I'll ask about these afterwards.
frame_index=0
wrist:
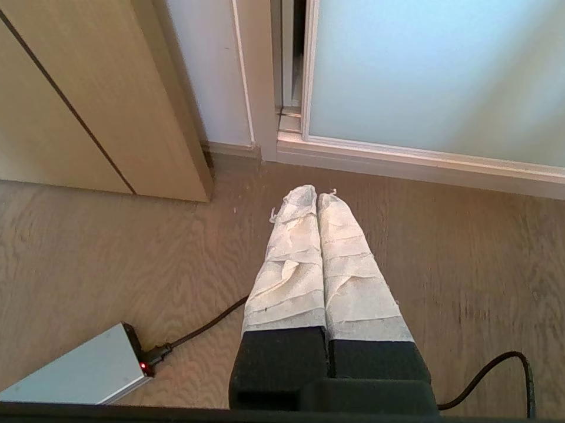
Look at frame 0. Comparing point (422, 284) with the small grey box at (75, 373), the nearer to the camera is the small grey box at (75, 373).
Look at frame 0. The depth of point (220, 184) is 0.840 m.
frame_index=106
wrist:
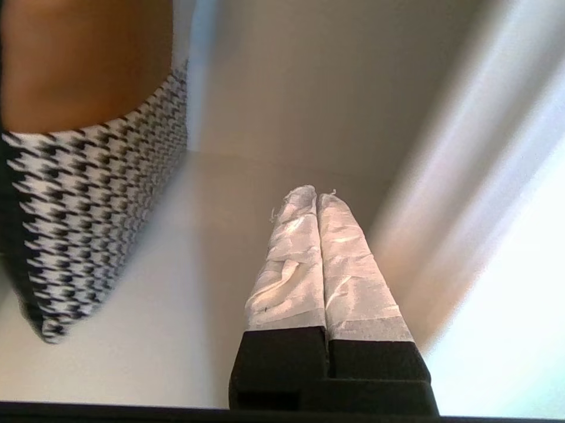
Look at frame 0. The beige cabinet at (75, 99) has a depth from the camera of 0.534 m.
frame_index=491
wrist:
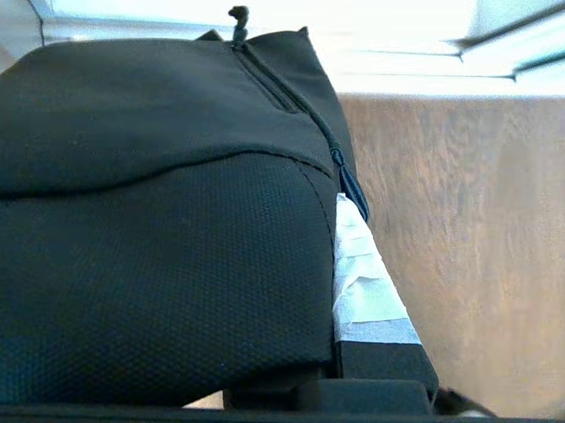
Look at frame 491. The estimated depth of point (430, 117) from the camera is 0.879 m.
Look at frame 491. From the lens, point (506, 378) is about 1.024 m away.
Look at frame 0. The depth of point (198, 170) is 0.693 m.
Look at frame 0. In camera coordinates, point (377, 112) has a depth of 0.696 m.
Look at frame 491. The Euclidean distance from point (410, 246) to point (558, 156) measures 0.534 m.
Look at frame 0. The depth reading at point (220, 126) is 0.742 m.
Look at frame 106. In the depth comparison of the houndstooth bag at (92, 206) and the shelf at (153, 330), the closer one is the houndstooth bag.
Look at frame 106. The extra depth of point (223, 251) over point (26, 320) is 0.170 m.
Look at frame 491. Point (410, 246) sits 0.882 m from the camera.
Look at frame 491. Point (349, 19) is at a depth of 0.706 m.
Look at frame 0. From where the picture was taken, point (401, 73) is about 0.607 m away.
